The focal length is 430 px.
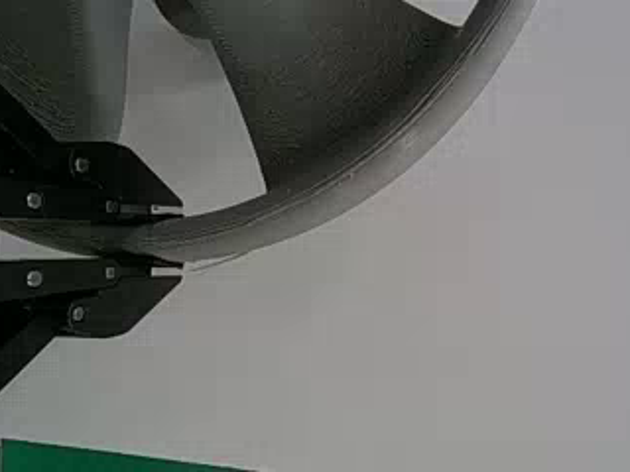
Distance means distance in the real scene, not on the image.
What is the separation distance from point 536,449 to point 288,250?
0.205m

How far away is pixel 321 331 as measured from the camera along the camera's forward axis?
281 mm

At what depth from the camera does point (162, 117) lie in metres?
0.299

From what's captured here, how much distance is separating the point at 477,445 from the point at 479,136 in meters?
0.198

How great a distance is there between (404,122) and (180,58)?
0.231m

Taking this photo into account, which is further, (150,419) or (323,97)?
(150,419)

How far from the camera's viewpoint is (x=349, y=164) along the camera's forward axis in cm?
11.9

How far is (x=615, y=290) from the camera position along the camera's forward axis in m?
0.246

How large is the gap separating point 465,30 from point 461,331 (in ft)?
0.644

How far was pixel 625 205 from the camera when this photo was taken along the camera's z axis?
24.4 centimetres

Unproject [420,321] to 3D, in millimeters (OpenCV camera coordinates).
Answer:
(68, 55, 269)

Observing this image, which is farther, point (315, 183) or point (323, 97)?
point (323, 97)

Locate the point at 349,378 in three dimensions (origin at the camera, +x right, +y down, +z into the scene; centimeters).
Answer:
(2.3, 9.4, 27.8)

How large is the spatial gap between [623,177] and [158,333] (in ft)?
1.046

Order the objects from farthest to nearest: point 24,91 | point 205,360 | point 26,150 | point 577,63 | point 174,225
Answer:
point 205,360
point 577,63
point 24,91
point 174,225
point 26,150

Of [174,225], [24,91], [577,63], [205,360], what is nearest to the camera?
[174,225]

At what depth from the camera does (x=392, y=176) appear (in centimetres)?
12.2

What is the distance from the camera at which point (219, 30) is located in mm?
145

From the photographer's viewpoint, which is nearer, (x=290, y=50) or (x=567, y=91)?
(x=290, y=50)

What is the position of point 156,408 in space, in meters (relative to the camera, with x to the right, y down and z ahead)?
(-0.109, 0.119, 0.302)

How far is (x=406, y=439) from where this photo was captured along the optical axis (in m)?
0.272

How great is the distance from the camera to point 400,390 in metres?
0.272

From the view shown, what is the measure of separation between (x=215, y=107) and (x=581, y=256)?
0.256 metres
